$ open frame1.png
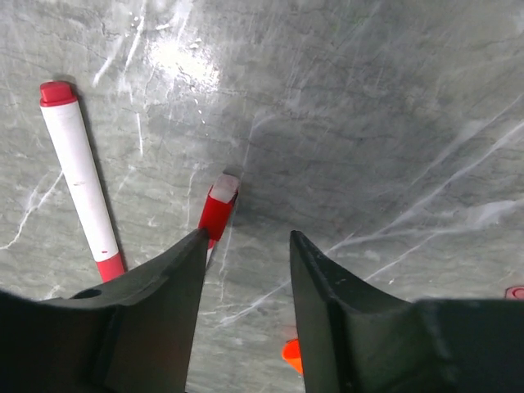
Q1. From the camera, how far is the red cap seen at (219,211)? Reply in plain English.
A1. Close to 5.6 inches.

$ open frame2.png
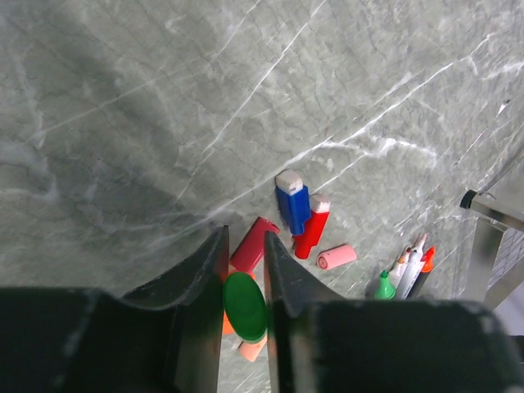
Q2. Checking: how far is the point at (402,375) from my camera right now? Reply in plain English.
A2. Roughly 1.2 inches from the viewpoint.

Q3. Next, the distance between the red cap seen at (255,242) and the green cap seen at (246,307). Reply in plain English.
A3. The distance is about 2.1 inches.

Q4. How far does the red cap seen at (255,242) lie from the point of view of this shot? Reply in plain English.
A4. The red cap seen at (255,242) sits about 6.7 inches away.

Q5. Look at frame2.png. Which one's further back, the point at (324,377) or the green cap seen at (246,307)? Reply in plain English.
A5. The green cap seen at (246,307), I'd say.

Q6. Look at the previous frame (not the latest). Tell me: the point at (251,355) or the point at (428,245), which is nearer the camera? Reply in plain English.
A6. The point at (428,245), I think.

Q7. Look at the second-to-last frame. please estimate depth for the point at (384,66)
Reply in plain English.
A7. Somewhere near 4.4 inches.

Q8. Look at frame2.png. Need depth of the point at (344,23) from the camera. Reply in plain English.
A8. The camera is 5.8 inches from the point at (344,23).

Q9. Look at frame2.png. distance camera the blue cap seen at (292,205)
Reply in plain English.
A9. Approximately 6.6 inches.

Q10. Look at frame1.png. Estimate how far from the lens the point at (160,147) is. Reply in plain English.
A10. Roughly 5.6 inches from the viewpoint.

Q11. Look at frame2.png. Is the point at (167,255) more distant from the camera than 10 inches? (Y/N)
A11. N

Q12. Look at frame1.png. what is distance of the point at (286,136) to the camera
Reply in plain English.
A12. About 5.2 inches from the camera.

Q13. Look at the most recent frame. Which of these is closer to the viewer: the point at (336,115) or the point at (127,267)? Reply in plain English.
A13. The point at (127,267) is the nearer one.

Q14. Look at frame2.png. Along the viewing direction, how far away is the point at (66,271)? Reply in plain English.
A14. About 4.8 inches.

